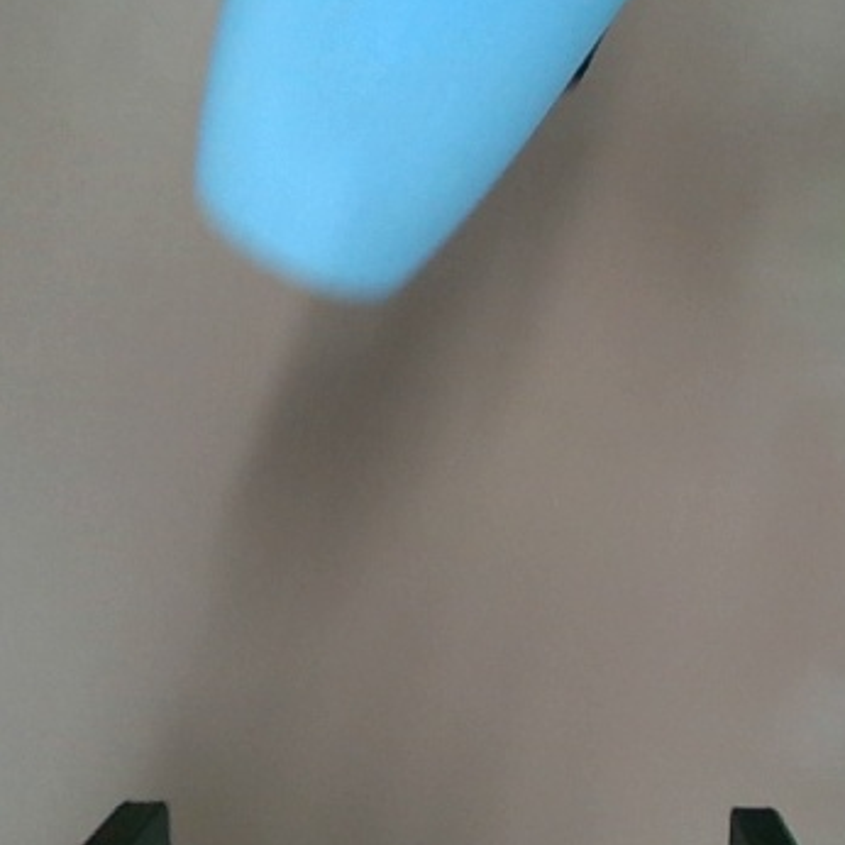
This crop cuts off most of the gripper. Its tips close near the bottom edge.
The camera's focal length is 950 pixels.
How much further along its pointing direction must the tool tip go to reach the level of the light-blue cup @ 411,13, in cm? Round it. 3 centimeters.
